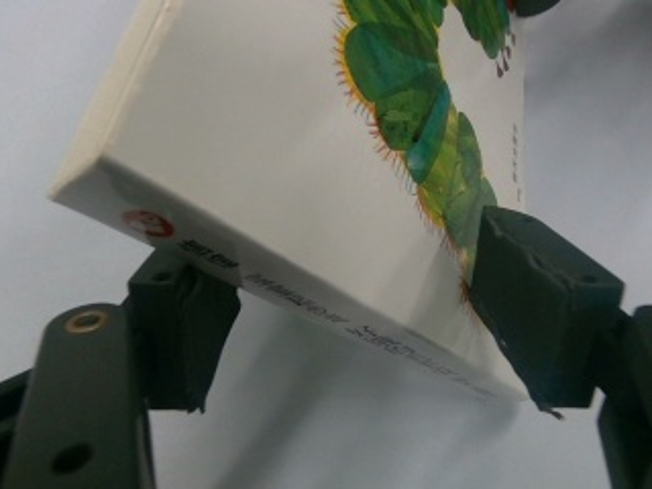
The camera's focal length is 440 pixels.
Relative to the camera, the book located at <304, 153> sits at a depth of 74 mm.
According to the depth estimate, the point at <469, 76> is 128 mm from the camera.
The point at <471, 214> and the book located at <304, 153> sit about 55 mm from each other.
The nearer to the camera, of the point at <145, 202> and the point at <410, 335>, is the point at <145, 202>.
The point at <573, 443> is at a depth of 133 mm.
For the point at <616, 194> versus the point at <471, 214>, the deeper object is the point at <616, 194>.
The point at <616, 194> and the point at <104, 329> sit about 192 mm from each other.
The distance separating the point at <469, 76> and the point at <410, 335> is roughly 82 mm.
